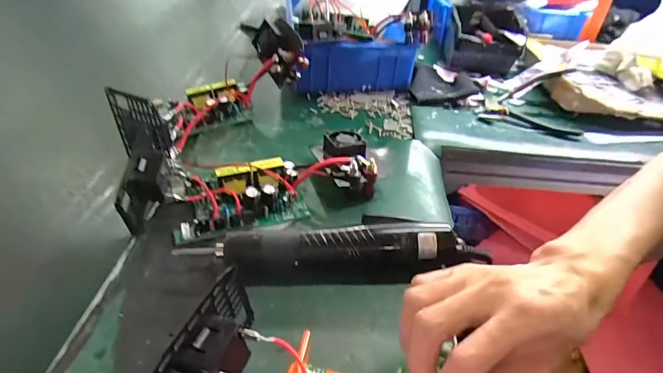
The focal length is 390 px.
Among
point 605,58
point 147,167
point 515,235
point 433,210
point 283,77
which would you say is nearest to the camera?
point 147,167

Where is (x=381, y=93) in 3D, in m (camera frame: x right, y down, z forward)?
(0.078, -0.145, 0.615)

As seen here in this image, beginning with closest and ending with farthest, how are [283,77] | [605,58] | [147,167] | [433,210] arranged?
[147,167]
[433,210]
[283,77]
[605,58]

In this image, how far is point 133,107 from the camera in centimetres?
39.7

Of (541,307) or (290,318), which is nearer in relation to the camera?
(541,307)

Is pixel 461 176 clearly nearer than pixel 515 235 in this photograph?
Yes

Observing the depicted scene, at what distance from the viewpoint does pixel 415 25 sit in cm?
54.7

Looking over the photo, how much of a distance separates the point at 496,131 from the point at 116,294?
19.44 inches

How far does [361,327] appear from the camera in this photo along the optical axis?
1.006 ft

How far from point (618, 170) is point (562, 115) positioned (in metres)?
0.12

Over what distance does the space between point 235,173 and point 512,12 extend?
0.61 meters

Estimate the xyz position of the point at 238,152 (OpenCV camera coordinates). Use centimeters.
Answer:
(-11.1, -4.0, 46.9)

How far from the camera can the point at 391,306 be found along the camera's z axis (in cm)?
32.3

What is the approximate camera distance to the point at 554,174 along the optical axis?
53.0 centimetres

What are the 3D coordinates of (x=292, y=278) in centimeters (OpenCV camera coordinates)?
(-3.3, 7.7, 32.9)

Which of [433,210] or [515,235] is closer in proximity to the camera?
[433,210]

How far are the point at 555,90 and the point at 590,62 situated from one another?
0.16 m

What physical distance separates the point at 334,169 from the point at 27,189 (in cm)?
97.9

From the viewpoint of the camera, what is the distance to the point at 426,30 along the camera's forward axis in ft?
1.77

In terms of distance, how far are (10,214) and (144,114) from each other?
903 mm

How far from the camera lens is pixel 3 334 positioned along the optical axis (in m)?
0.74

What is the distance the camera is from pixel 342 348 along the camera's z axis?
29.0 cm

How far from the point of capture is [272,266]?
0.33m
